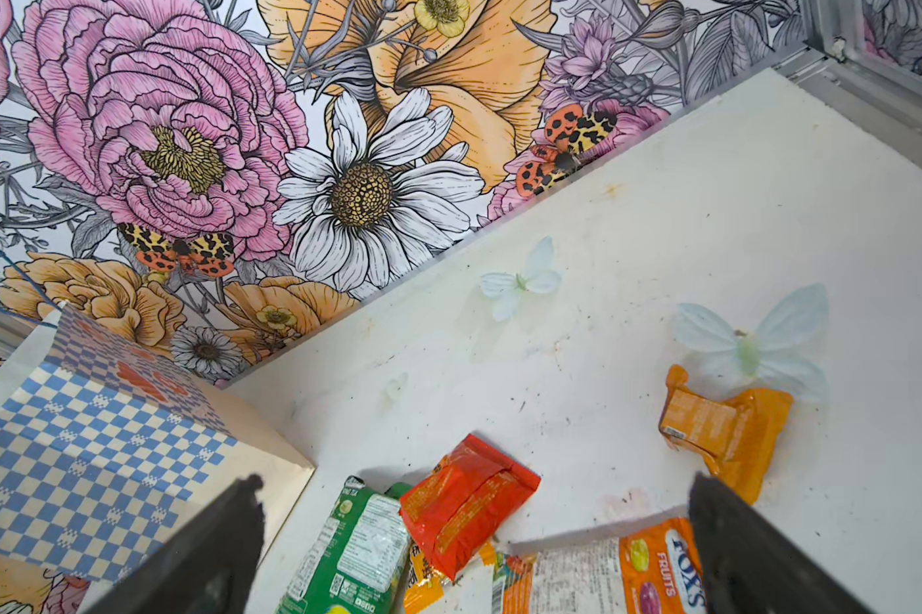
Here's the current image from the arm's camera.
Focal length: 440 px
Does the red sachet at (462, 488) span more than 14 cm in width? no
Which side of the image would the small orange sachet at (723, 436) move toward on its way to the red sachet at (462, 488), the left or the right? left
